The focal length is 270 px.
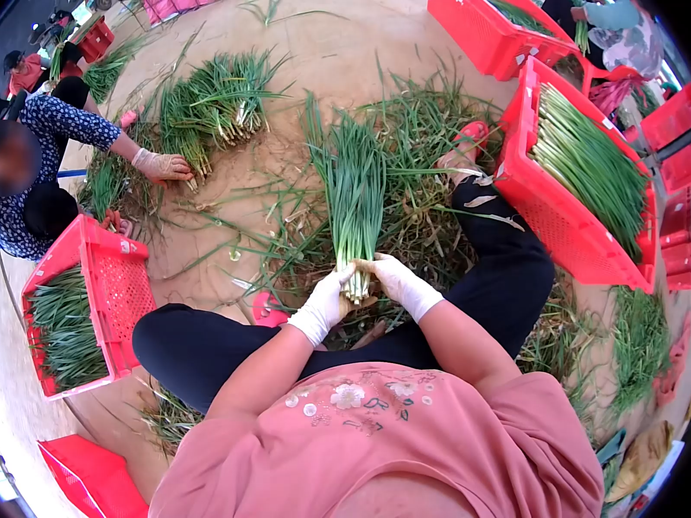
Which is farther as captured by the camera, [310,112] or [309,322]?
[310,112]

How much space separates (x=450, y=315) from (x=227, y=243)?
0.599 metres

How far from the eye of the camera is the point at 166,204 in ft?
2.355

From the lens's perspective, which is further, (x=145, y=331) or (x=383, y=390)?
(x=145, y=331)

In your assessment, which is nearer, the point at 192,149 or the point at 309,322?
the point at 309,322

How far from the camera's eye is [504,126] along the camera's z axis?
2.218 feet

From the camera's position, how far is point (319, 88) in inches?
29.60

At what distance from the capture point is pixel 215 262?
68.3 cm

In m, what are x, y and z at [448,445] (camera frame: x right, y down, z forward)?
(0.088, 0.152, 0.167)

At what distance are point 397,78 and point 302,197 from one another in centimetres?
54.7

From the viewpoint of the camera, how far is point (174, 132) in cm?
70.8

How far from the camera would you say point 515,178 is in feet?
1.505

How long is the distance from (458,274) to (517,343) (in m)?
0.269

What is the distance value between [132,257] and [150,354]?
0.442m

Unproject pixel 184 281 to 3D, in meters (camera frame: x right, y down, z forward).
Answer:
(-0.476, 0.068, 0.687)

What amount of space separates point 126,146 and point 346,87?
0.723 meters

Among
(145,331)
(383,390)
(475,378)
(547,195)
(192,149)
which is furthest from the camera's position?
(192,149)

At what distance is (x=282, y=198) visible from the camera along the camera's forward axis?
702mm

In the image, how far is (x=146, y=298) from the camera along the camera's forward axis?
2.080 ft

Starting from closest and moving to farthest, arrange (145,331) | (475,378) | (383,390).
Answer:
(383,390)
(475,378)
(145,331)

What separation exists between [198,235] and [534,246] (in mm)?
842

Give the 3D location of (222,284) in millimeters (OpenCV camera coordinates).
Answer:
(-343, 71, 685)

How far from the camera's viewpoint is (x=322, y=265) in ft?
2.189
